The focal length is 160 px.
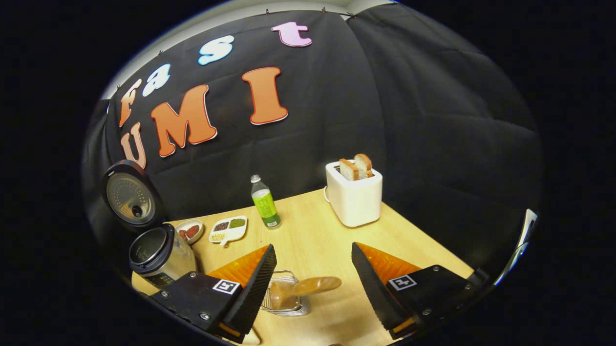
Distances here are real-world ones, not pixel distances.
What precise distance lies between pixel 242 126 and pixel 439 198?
97.4 centimetres

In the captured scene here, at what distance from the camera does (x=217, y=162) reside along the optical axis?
63.5 centimetres

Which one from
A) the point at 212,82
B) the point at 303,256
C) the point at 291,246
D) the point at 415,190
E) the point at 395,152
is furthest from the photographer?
the point at 395,152

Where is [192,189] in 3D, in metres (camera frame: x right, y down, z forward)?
(-0.595, 0.088, 0.639)

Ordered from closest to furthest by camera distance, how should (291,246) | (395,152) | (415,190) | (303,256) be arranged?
1. (303,256)
2. (291,246)
3. (415,190)
4. (395,152)

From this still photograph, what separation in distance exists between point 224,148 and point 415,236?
79.9cm

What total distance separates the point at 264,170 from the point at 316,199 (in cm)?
28.0

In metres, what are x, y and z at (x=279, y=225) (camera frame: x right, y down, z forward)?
(-0.100, 0.209, 0.512)

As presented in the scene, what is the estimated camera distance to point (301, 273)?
297mm

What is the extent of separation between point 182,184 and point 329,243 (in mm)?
763

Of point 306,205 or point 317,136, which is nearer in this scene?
point 306,205

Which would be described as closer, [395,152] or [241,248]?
[241,248]

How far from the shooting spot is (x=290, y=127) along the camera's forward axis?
665 mm

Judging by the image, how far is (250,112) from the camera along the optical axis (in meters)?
0.602

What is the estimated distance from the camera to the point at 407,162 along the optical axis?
0.665m

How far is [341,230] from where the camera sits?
0.432 m

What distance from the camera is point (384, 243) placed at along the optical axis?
33.2cm

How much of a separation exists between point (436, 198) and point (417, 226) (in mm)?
233

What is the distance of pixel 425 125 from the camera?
0.515 meters

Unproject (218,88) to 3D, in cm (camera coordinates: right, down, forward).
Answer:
(-40.3, -43.6, 52.2)

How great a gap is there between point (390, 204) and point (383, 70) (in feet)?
2.858

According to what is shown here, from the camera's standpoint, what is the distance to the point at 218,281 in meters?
0.063

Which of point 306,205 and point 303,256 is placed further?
point 306,205
